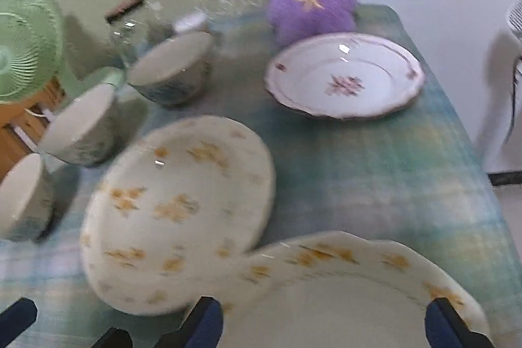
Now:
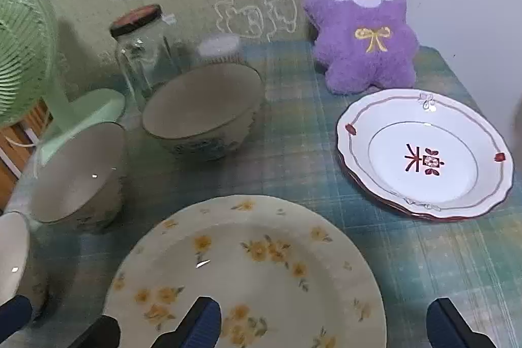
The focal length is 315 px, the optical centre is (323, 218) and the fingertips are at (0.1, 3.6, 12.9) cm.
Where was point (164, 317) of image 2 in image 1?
[130, 208]
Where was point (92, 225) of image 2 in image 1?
[89, 154]
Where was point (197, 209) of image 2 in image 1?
[159, 131]
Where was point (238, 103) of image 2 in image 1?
[192, 56]
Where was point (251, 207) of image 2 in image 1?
[195, 124]
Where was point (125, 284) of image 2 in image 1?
[106, 187]
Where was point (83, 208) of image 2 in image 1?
[82, 139]
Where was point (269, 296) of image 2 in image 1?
[202, 185]
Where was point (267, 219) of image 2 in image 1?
[205, 130]
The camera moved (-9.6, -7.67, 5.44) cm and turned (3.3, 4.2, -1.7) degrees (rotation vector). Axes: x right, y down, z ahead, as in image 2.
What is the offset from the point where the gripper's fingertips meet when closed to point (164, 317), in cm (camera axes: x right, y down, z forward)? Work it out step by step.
Match in image 1: (130, 208)
Lens distortion: too large to triangulate
Depth by eye: about 21.0 cm
Right of the camera: about -12.2 cm
Down from the camera: about 7.5 cm
From the fingertips = (right, down, depth) - fingertips = (-12.2, 7.5, 21.0) - (0.1, 3.6, 12.9) = (-12.3, 3.9, 8.1) cm
If I closed now, would that point be between the fingertips? no
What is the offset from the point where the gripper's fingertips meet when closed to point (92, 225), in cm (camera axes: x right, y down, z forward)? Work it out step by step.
Match in image 1: (89, 154)
Lens distortion: too large to triangulate
Depth by eye: about 22.8 cm
Right of the camera: about -20.9 cm
Down from the camera: about 0.6 cm
From the fingertips = (right, down, depth) - fingertips = (-20.9, 0.6, 22.8) - (0.1, 3.6, 12.9) = (-21.0, -3.0, 9.9) cm
If I closed now, would that point be between the fingertips? no
